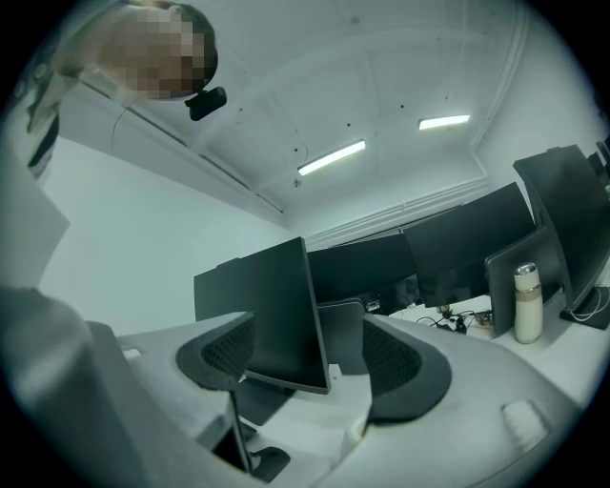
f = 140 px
Prompt: Looking at this photo, what's the depth of the spot at (277, 355)?
Response: 0.26 meters

Prompt: What's the distance to the spot at (401, 226) from the camera position?
Response: 2.99 meters

Prompt: What's the depth of the spot at (214, 253) in this frame?
Response: 1.64 meters

Prompt: Give the depth of the spot at (296, 288) relative to the camera.
Response: 0.27 meters

Prompt: The spot at (298, 341) is how far from the camera?
Response: 0.25 meters

Prompt: What is the Euclidean distance between the spot at (214, 253) and the spot at (277, 355)?
Response: 1.75 meters

Prompt: the depth at the spot at (260, 185)?
Response: 2.91 meters

Prompt: What's the distance from my viewpoint to the spot at (329, 141)?
Response: 2.33 meters

